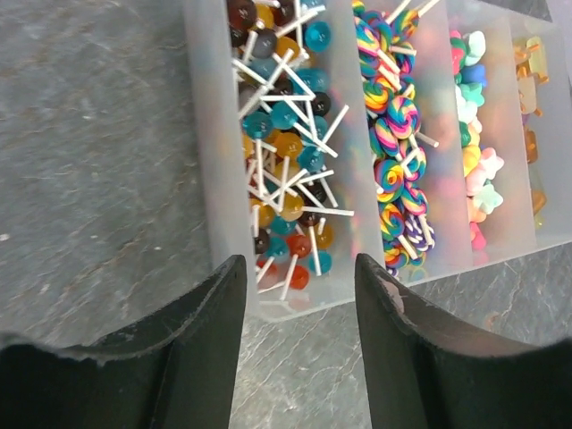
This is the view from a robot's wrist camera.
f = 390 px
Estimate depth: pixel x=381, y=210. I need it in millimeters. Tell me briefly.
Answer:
Depth: 231 mm.
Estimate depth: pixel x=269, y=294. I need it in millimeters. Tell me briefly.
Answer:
Depth: 207 mm.
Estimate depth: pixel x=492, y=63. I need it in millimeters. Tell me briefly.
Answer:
Depth: 271 mm.
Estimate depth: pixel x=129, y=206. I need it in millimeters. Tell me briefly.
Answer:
Depth: 193 mm.
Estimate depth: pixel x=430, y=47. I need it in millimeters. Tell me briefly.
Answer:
Depth: 235 mm.
